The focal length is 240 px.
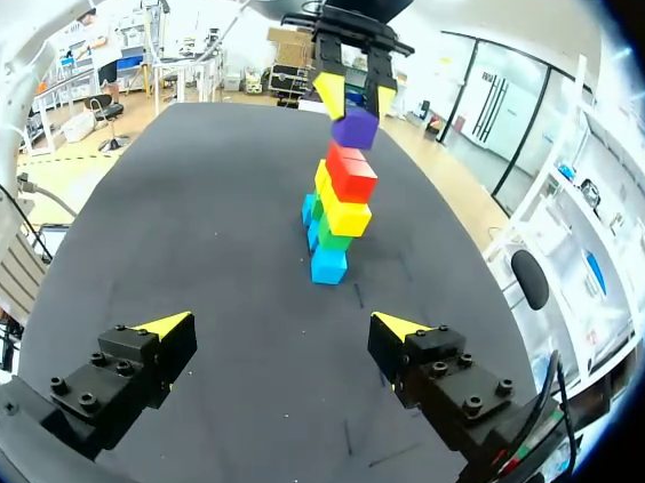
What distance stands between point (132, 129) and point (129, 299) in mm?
2786

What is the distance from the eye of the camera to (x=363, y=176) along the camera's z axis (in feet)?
0.658

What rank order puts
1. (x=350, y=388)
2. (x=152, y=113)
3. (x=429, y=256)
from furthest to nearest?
(x=152, y=113) > (x=429, y=256) > (x=350, y=388)

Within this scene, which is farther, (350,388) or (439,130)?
(439,130)

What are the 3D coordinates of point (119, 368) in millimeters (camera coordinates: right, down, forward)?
(-57, 38, 44)

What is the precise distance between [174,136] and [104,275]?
0.344 metres

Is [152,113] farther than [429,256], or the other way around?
[152,113]

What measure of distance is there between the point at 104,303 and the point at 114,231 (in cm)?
10.3

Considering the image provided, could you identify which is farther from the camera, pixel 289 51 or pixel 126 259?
pixel 289 51

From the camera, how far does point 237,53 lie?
2786 mm

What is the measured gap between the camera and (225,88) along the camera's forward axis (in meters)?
3.061

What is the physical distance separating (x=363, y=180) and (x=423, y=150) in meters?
3.528

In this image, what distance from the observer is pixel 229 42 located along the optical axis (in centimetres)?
261.5

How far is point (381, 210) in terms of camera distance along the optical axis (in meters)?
0.387

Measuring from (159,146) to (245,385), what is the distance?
0.435m

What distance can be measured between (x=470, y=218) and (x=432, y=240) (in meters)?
2.240

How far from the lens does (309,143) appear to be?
1.622ft

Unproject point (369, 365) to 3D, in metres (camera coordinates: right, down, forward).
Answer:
(0.049, 0.120, 0.209)

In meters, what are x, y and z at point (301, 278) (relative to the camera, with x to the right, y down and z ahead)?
(-0.022, 0.039, 0.258)

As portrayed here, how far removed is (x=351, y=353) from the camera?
0.702 ft

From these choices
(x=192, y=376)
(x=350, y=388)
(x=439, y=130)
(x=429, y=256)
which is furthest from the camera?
(x=439, y=130)

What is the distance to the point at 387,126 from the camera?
3456 millimetres

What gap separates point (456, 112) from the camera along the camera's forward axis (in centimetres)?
346.6
